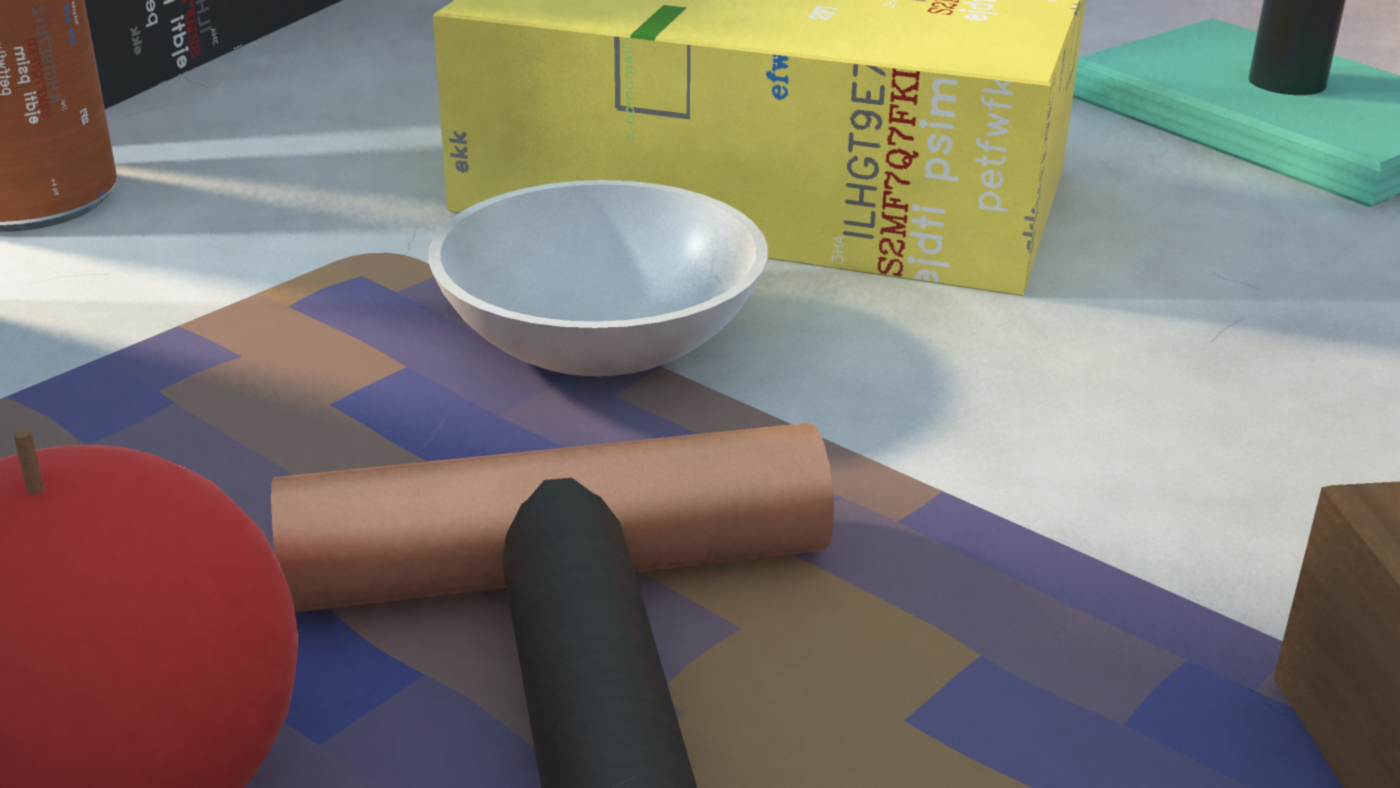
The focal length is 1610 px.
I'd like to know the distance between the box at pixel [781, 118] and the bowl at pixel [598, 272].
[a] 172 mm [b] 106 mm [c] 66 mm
[c] 66 mm
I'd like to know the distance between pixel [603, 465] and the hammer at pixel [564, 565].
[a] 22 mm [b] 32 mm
[b] 32 mm
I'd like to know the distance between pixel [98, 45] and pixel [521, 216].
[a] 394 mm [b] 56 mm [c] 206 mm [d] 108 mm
[c] 206 mm
